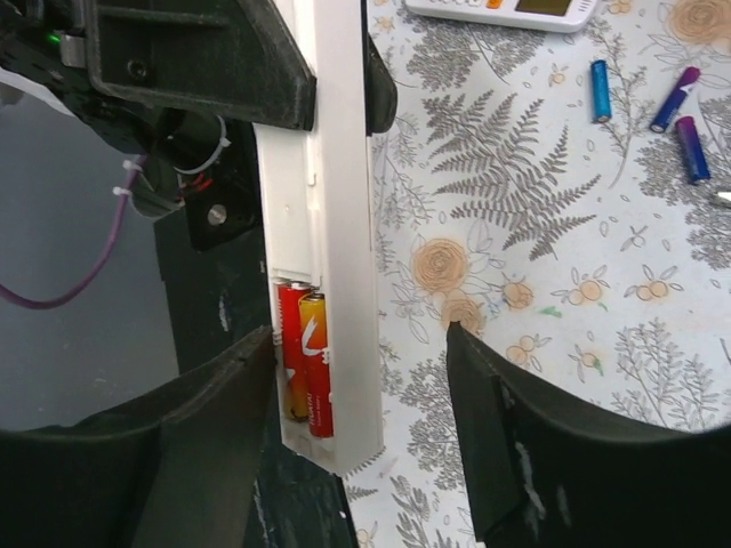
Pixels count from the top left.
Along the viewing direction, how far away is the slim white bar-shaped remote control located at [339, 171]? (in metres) Approximately 0.121 m.
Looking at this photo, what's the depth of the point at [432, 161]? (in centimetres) Depth: 33.9 cm.
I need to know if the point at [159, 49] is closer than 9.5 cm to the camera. no
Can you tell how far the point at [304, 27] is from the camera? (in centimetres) About 10.9 cm from the camera.
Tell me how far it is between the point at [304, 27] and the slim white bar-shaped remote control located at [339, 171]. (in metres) I get 0.036 m.
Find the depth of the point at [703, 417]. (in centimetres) Somewhere near 24.2 cm.
